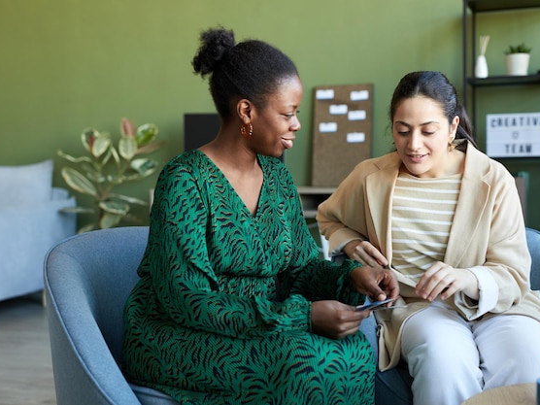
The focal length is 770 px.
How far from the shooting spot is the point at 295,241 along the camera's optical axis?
6.59ft

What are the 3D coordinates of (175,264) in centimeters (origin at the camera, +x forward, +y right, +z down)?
(167, -20, 13)

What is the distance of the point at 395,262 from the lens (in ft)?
6.57

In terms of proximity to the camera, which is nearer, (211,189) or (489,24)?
(211,189)

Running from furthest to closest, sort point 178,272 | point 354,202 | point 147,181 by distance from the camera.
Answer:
point 147,181 → point 354,202 → point 178,272

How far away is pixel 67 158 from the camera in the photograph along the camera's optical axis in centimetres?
597

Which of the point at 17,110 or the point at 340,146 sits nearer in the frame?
the point at 340,146

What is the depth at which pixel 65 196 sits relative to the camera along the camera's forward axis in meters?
5.69

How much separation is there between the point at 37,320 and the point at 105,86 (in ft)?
6.64

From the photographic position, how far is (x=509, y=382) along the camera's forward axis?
66.4 inches

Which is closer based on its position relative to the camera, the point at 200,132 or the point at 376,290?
the point at 376,290

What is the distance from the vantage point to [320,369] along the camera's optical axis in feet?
5.26

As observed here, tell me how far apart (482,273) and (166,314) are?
2.43 ft

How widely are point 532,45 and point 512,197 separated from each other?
3222 millimetres

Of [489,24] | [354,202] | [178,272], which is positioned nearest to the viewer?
[178,272]

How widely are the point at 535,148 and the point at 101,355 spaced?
374cm

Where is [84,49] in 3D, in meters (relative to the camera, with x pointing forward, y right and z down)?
(6.03, -1.45, -1.19)

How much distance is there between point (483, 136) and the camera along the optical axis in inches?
195

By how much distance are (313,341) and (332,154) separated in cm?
372

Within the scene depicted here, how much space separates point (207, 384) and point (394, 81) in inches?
152

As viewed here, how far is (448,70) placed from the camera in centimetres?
505

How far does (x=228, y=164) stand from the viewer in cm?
187

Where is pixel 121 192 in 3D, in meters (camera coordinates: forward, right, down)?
(6.02, -1.15, -0.08)
